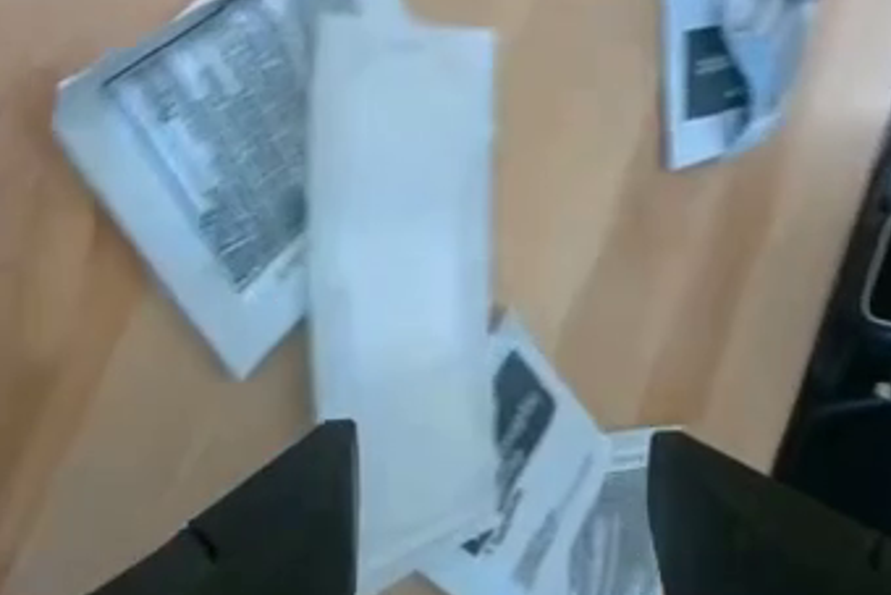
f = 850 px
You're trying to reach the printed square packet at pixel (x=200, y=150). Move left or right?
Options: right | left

left

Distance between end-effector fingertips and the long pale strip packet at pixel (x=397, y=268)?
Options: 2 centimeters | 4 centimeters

4 centimeters

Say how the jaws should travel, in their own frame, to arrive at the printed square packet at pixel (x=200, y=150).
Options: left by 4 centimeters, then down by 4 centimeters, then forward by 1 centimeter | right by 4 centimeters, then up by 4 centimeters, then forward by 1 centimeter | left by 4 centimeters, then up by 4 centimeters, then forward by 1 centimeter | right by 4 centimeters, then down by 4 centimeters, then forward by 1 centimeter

left by 4 centimeters, then up by 4 centimeters, then forward by 1 centimeter

